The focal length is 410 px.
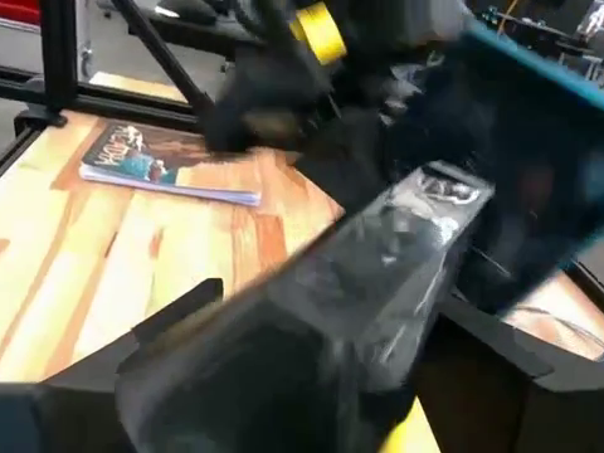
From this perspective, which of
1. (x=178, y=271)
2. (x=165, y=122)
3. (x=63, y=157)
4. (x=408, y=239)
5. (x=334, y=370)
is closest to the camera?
(x=334, y=370)

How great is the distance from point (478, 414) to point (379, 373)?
2.0cm

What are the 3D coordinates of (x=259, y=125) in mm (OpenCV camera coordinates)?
(-23, -54, 219)

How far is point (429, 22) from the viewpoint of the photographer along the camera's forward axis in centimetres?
22.6

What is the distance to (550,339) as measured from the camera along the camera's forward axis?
453 millimetres

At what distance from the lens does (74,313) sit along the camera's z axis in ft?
1.025

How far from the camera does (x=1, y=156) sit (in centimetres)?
44.8

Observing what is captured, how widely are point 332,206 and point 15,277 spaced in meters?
0.372

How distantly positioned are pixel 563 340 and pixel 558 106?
36.0cm

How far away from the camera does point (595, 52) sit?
13.503 ft

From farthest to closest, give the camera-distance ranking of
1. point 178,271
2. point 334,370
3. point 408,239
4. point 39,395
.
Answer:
1. point 178,271
2. point 408,239
3. point 334,370
4. point 39,395

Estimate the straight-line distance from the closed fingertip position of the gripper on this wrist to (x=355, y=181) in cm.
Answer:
16.3

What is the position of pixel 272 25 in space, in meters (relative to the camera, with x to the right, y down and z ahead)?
(-0.015, -0.099, 0.202)

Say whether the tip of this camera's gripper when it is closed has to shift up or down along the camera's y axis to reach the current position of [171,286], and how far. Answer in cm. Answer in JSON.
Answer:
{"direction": "down", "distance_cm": 3.5}

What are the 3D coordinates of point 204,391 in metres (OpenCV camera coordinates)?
(-0.015, 0.025, 0.061)

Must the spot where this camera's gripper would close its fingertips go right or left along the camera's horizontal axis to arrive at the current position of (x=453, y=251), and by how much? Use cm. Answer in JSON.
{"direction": "right", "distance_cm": 3.1}

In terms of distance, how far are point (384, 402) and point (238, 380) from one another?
2.6 centimetres

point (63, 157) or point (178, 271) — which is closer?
point (178, 271)

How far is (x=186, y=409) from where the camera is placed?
6.0 cm

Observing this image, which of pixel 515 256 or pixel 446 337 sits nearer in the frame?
pixel 446 337

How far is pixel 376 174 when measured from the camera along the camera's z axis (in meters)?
0.256

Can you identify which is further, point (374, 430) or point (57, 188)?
point (57, 188)

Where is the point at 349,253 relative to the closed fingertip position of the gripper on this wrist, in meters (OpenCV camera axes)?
(0.007, -0.014, -0.025)

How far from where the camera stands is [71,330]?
0.300 meters

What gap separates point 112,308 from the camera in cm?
32.7

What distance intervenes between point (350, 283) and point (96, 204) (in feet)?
1.386

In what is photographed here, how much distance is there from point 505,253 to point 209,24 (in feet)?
2.725
